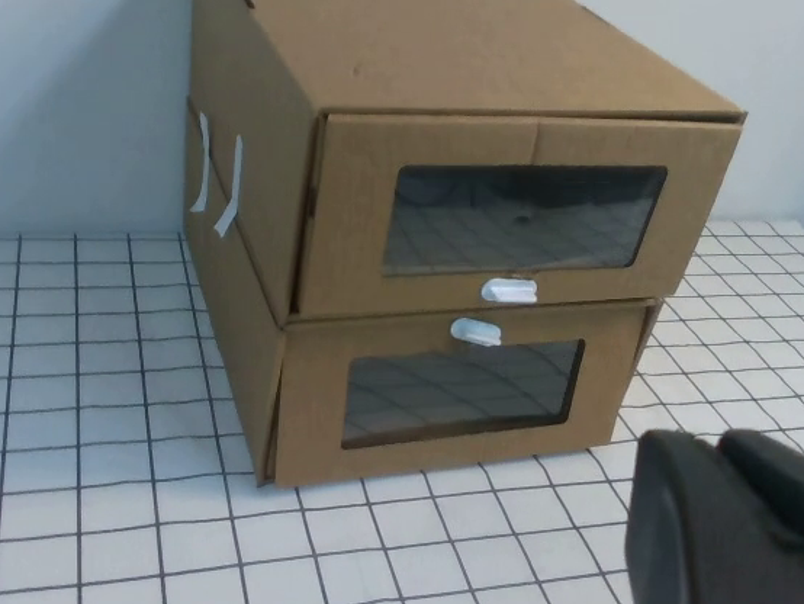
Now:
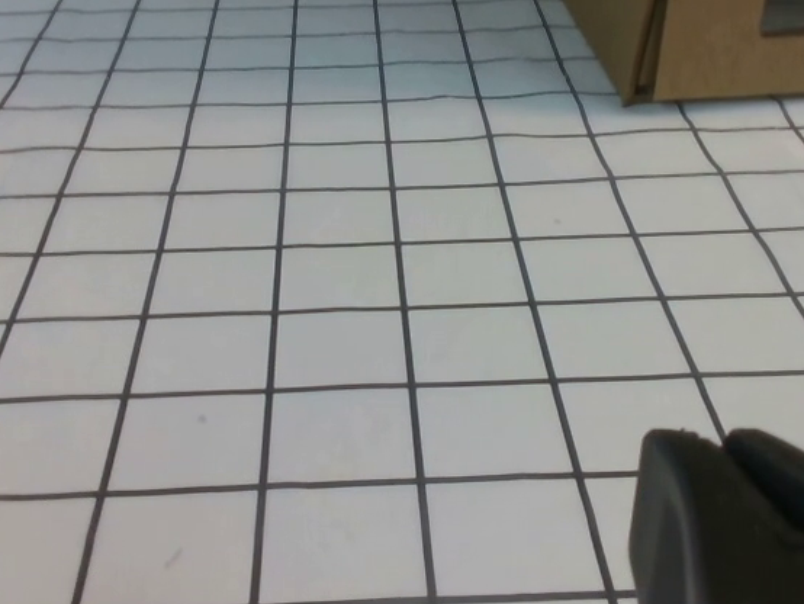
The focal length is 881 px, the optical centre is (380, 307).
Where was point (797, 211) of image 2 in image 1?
[358, 588]
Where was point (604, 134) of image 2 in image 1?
[241, 517]
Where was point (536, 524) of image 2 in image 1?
out of view
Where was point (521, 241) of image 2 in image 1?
out of view
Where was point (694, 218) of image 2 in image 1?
[291, 600]
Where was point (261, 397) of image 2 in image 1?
out of view
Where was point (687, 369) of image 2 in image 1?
out of view
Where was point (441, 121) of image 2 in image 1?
[122, 509]
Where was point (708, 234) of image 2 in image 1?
out of view
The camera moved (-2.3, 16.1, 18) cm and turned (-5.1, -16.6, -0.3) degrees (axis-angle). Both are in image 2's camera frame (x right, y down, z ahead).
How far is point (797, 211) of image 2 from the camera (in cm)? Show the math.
Same point in image 1: (358, 588)
Lens distortion: small
Without the rotation = (358, 588) rotated by (5.1, 16.6, 0.3) degrees = (615, 512)
Disparity in y = 512 - 211 = 301 px
Pixels from centre = 512 - 307 = 205 px
Depth = (focal length * move down - pixels from centre * move ahead) / disparity = (881 * 16.1 - 205 * 18) / 301 = (14184.1 - 3690) / 301 = 10494.1 / 301 = 34.9 cm
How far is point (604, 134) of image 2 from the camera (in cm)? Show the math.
Same point in image 1: (241, 517)
Lens distortion: small
Without the rotation = (241, 517) rotated by (5.1, 16.6, 0.3) degrees = (498, 435)
Disparity in y = 435 - 134 = 301 px
Pixels from centre = 435 - 307 = 128 px
Depth = (focal length * move down - pixels from centre * move ahead) / disparity = (881 * 16.1 - 128 * 18) / 301 = (14184.1 - 2304) / 301 = 11880.1 / 301 = 39.5 cm
